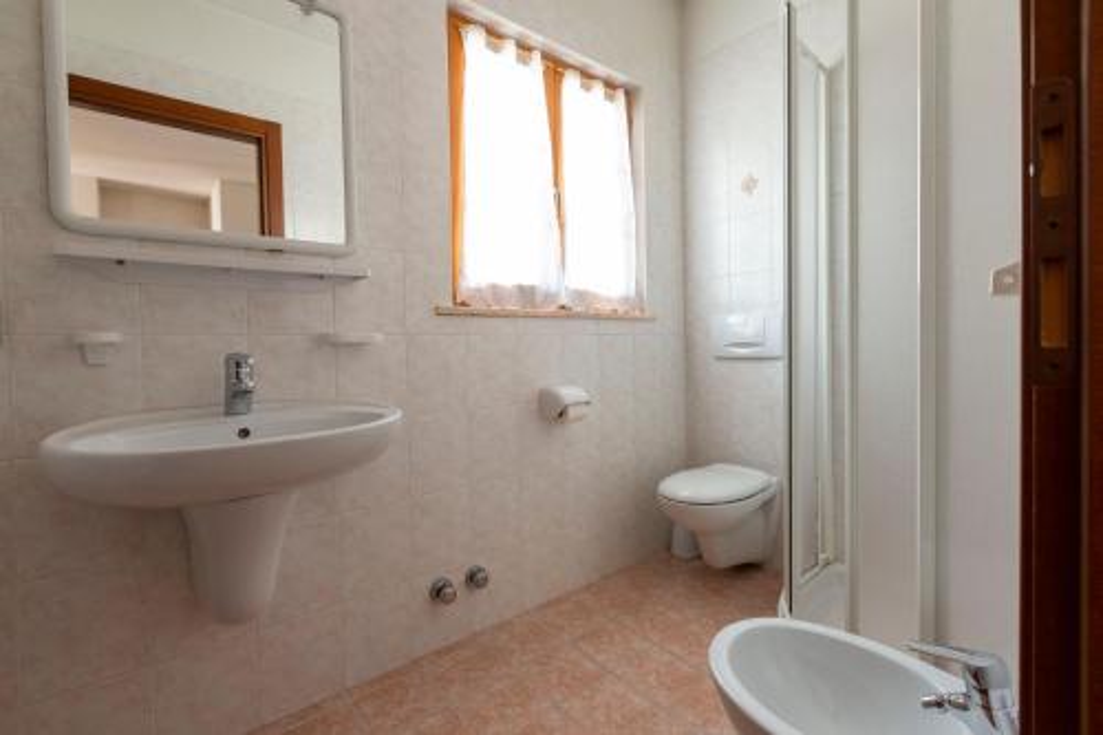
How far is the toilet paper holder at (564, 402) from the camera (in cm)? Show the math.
Edge pixels: (537, 403), (592, 403)
Physical span ≈ 20.3 cm
Span in pixels = 592 - 537 = 55 px
Focal length ≈ 530 px
Depth = focal length * physical span / span in pixels = 530 * 20.3 / 55 = 195.6 cm
